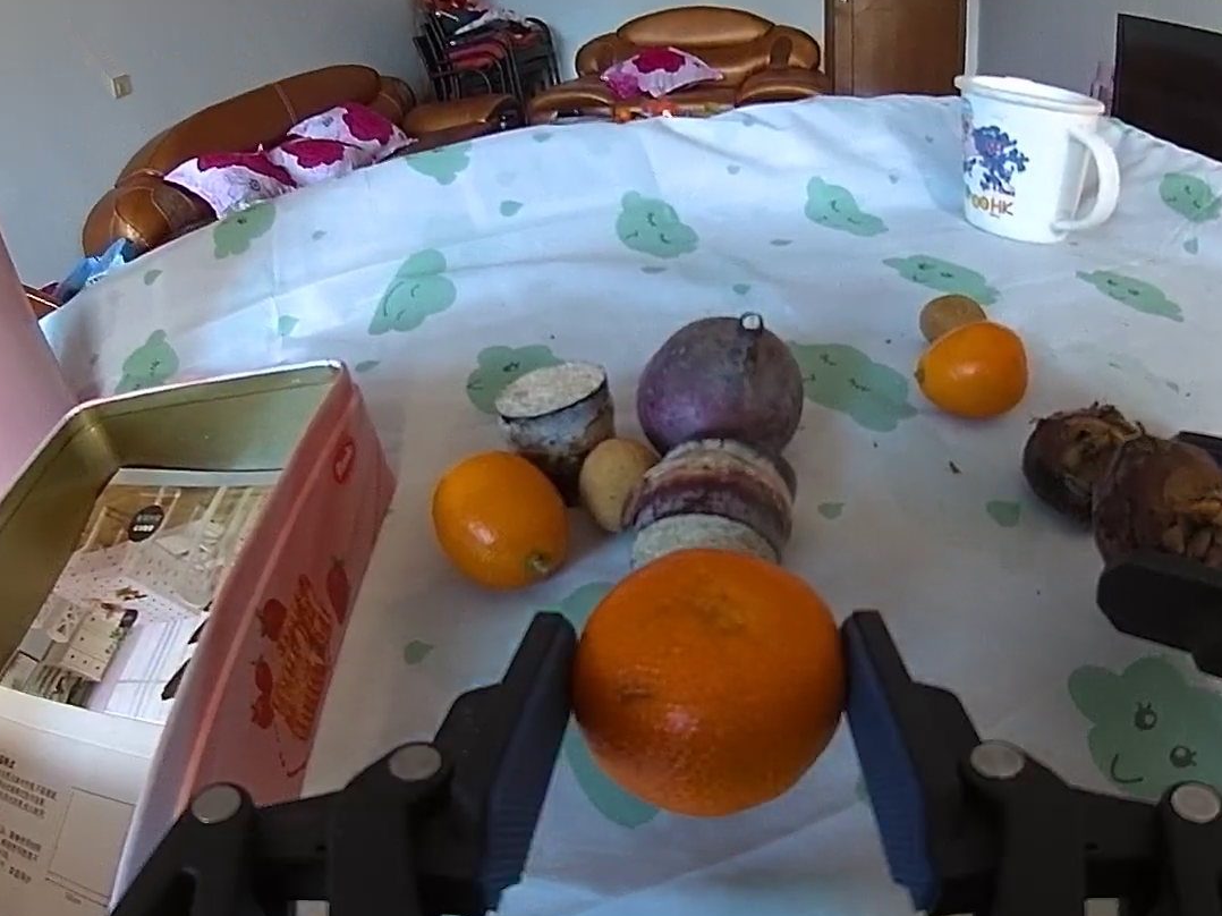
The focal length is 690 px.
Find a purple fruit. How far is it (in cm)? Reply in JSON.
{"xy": [722, 376], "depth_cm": 19.4}
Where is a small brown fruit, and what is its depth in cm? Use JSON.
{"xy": [1163, 493], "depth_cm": 11.3}
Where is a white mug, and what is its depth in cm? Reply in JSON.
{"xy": [1030, 141], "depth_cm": 34.7}
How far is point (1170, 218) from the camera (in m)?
0.38
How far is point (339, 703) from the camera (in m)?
0.15
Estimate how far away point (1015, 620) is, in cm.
16.6
